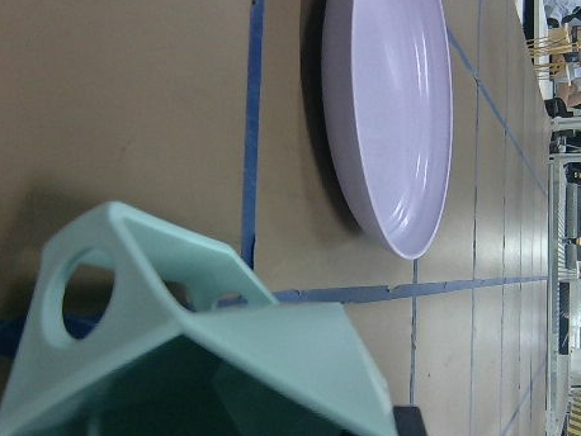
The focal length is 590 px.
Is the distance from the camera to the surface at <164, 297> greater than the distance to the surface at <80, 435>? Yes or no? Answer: No.
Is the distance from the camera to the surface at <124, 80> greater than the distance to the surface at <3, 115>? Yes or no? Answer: Yes.
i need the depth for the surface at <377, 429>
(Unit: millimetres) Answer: Roughly 117 mm.
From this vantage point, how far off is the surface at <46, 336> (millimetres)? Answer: Roughly 133 mm.
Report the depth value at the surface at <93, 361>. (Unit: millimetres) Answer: Roughly 122 mm.
